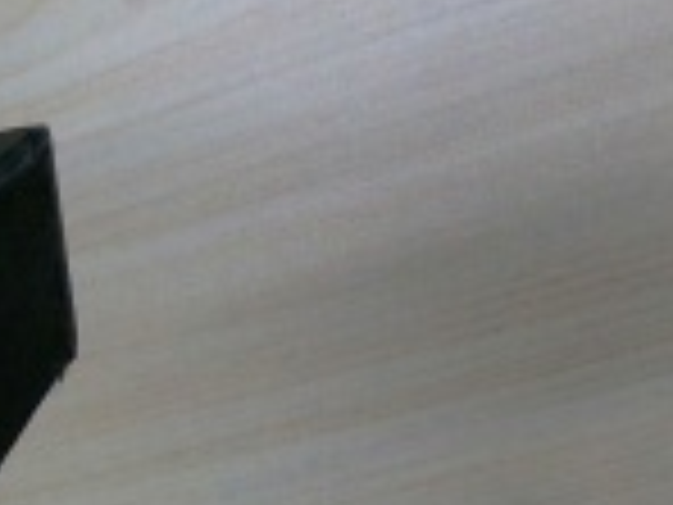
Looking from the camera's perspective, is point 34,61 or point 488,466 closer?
point 488,466

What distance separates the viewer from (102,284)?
0.188m

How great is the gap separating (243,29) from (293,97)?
0.016 meters

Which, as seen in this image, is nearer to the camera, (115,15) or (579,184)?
(579,184)

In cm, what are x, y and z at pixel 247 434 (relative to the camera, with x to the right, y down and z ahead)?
(-1.5, 3.1, 18.0)

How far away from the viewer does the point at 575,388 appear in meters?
0.169

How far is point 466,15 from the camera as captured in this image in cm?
17.7

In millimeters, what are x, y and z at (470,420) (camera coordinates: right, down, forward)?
(24, 29, 172)

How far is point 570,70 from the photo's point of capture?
0.172m

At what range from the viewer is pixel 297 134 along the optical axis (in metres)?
0.182

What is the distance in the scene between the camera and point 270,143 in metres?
0.183

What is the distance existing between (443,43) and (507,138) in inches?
0.84

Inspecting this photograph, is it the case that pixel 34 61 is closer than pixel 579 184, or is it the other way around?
pixel 579 184

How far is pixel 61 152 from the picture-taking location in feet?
0.617

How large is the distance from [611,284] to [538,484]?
0.036 meters

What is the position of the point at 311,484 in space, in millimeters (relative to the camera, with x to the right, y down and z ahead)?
(-4, 40, 177)

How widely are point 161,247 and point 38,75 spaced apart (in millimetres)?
41

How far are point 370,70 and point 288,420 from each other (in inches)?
2.52

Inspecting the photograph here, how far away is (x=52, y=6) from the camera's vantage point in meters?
0.193

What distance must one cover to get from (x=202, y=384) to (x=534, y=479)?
2.38 inches

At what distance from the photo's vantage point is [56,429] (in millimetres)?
187
